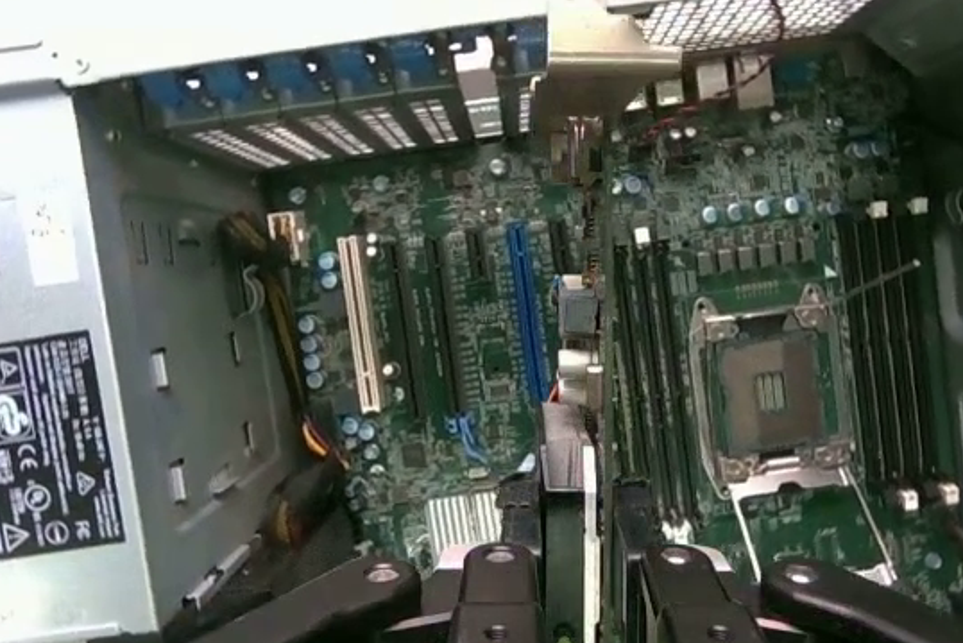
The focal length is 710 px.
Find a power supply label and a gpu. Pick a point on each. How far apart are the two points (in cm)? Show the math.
Power supply label: at (25, 437), depth ≈ 20.7 cm
Gpu: at (571, 448), depth ≈ 14.5 cm
Difference in the image plane ≈ 15.9 cm
Depth difference = 20.7 - 14.5 = 6.2 cm
Total distance = sqrt(difference in the image plane^2 + depth difference^2) = sqrt(15.9^2 + 6.2^2) = 17.1 cm
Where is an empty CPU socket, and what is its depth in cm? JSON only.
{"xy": [768, 385], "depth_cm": 35.4}
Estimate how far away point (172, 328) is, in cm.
24.6
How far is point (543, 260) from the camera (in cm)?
35.1
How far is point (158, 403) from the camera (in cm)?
22.9
